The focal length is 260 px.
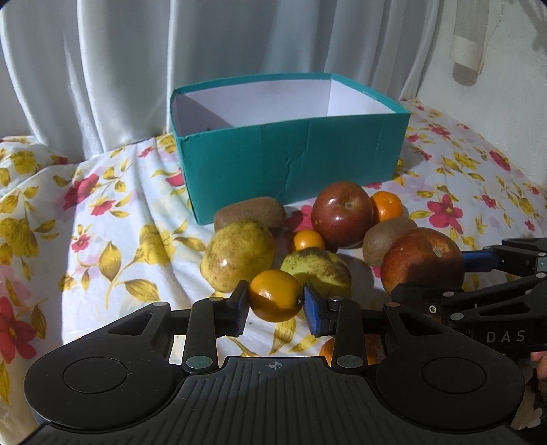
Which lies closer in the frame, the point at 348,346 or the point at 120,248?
the point at 348,346

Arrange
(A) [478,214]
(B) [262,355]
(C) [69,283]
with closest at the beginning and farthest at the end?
(B) [262,355] < (C) [69,283] < (A) [478,214]

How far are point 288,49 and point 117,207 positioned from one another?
44.0 cm

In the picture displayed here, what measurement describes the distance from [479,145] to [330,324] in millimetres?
695

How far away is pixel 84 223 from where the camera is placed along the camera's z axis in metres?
0.284

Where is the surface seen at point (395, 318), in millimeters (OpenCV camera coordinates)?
(44, 33, 81)

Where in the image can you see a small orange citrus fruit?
(275, 296)

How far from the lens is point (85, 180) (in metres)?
0.352

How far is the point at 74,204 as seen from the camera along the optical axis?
311 mm

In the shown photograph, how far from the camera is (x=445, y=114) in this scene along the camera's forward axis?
0.590 meters

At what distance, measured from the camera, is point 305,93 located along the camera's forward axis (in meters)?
0.416

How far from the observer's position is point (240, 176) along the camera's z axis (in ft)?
0.827

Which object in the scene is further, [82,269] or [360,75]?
[360,75]

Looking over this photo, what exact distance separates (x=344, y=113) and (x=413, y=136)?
17.9 cm

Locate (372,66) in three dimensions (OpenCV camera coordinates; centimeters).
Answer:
(25.4, -40.9, 53.1)

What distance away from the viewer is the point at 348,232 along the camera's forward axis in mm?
238

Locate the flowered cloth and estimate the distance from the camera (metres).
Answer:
(113, 240), 0.265 metres

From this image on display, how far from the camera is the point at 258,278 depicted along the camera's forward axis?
0.444 feet

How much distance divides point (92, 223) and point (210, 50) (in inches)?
13.83
